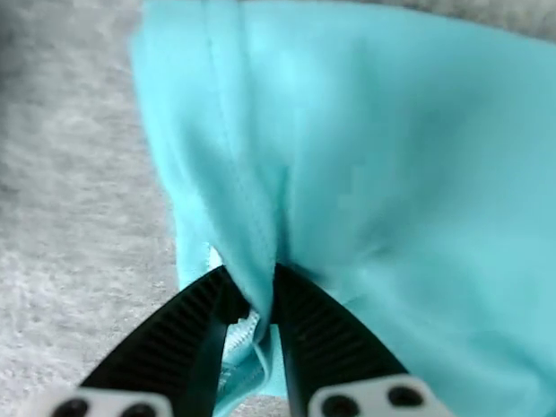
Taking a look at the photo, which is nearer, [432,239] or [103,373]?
[103,373]

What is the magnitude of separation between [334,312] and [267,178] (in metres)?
0.04

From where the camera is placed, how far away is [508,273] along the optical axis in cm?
12.7

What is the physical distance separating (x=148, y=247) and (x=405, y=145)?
92 millimetres

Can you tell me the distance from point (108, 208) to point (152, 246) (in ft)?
0.07

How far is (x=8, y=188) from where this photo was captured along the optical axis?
5.01 inches

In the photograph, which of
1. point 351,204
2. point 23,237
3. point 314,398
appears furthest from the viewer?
point 23,237

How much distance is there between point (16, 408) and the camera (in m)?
0.23

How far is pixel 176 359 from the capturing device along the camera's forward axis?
3.47 inches

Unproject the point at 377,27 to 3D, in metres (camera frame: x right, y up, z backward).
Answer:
(0.022, 0.040, -0.090)

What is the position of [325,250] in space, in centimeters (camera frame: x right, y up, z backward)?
(1.5, -1.3, -12.6)

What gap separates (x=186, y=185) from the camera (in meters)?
0.11

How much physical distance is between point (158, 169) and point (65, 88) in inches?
1.24

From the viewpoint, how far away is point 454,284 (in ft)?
0.43

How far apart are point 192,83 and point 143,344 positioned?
0.06 meters

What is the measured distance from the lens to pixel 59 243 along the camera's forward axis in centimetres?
14.2

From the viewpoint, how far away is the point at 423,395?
7.5 centimetres

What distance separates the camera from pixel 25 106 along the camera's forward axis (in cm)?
10.9

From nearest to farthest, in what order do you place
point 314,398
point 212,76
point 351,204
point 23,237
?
point 314,398 → point 212,76 → point 351,204 → point 23,237

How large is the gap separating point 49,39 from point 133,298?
9.9cm

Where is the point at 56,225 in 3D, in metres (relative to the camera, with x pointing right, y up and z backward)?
(-0.075, -0.006, -0.137)

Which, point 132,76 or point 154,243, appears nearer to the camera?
point 132,76

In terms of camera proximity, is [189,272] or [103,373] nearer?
[103,373]
